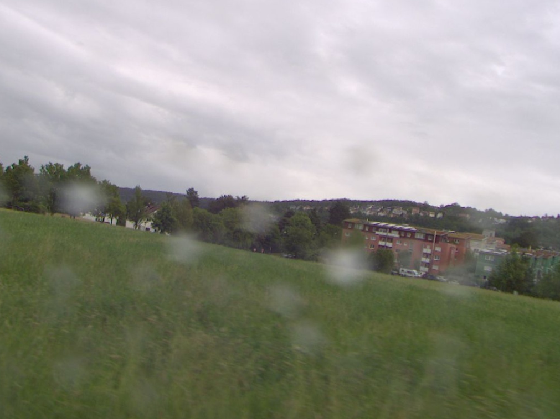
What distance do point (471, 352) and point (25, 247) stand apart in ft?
27.7

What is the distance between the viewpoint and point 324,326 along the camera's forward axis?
777 cm

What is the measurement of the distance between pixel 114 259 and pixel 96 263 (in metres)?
1.28

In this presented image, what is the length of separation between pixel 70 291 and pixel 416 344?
184 inches

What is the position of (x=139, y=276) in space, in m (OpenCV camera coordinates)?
(-2.63, 1.21, 9.92)

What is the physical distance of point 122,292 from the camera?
752 cm

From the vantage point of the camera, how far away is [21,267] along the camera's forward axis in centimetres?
761

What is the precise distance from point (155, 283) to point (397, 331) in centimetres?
407

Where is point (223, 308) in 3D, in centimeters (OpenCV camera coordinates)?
(-75, 125, 706)

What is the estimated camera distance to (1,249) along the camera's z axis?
9514mm

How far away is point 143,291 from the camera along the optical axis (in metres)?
7.41

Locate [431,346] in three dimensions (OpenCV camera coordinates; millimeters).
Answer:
(1848, 1642, 7092)

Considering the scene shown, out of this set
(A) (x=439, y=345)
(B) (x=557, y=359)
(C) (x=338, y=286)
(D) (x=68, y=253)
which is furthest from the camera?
(C) (x=338, y=286)

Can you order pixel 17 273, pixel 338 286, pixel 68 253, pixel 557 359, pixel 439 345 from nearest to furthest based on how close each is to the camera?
pixel 439 345
pixel 557 359
pixel 17 273
pixel 68 253
pixel 338 286

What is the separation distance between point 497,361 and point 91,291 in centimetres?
546

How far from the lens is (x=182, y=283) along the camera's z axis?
951 centimetres

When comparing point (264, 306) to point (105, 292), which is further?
point (264, 306)

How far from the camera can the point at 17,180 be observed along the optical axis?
243 feet

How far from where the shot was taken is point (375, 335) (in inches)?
297

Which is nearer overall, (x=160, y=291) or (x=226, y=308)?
(x=226, y=308)

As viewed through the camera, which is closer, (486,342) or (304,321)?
(304,321)

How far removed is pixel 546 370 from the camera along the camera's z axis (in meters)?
7.03

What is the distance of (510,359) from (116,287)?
18.0 feet
